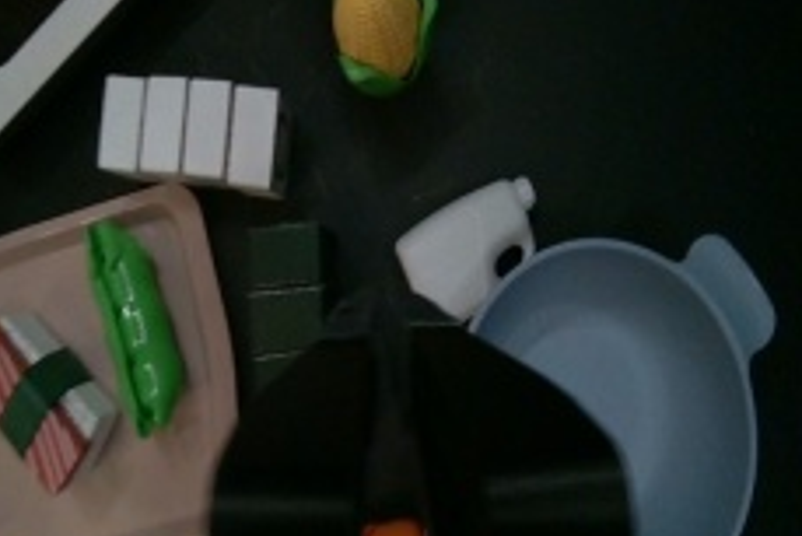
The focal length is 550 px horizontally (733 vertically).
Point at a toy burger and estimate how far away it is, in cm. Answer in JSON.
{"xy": [379, 12], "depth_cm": 22.4}
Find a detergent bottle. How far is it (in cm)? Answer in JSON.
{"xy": [460, 243], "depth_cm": 26.0}
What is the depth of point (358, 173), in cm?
29.4
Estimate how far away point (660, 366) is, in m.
0.249
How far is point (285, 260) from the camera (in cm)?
26.0
